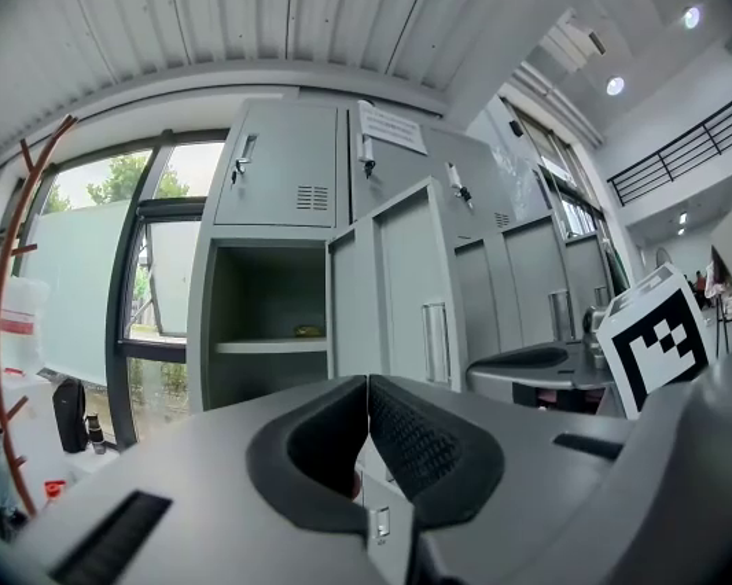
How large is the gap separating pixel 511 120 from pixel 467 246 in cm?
283.0

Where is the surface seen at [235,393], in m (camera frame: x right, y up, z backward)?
(-0.340, -0.271, -0.473)

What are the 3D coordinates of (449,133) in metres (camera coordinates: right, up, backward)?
(0.306, 0.570, -0.599)

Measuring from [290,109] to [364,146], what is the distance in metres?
0.269

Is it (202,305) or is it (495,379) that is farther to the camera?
(202,305)

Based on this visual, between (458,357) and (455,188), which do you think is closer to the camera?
(458,357)

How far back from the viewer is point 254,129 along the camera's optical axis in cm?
41.5

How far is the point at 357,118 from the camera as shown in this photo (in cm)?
46.3

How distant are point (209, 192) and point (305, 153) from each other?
0.248 m

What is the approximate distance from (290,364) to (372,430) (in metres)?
0.659

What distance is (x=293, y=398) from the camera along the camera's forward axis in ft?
0.272

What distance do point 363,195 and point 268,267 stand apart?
1.098 feet

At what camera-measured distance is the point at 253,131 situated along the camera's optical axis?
414 mm

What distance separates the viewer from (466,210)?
539 mm

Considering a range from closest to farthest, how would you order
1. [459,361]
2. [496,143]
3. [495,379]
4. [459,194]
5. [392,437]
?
1. [392,437]
2. [495,379]
3. [459,361]
4. [459,194]
5. [496,143]

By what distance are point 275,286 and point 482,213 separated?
725 millimetres

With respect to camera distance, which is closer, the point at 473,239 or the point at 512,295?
the point at 512,295

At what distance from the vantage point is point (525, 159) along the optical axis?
2.777 feet

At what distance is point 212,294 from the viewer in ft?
1.210

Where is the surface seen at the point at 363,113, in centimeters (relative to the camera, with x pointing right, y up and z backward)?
(-0.8, 50.9, -47.0)

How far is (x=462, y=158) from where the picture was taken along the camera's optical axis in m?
0.586

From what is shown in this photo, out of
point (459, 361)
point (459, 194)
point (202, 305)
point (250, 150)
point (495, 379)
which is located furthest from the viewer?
point (459, 194)

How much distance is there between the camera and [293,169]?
426 mm
